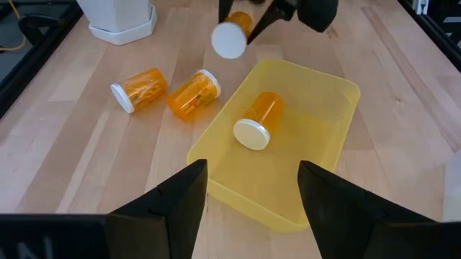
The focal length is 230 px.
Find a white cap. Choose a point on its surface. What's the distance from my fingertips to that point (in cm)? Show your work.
Where the fingertips would meet: pixel (254, 172), depth ≈ 11.0 cm
White cap: pixel (252, 134), depth ≈ 27.7 cm
Forward = object depth - fingertip depth = 27.7 - 11.0 = 16.7 cm
Right of the fingertips ≈ 1.3 cm
Down from the fingertips ≈ -1.7 cm
Straight-line distance = √(forward² + right² + down²) = √(16.7² + 1.3² + (-1.7)²) = 16.8 cm
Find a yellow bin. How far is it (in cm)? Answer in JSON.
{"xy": [252, 175], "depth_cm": 27.7}
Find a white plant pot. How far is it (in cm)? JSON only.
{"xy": [122, 19], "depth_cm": 41.7}
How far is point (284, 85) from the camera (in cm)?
31.9
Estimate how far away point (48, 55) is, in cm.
43.0
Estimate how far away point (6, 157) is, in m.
0.30
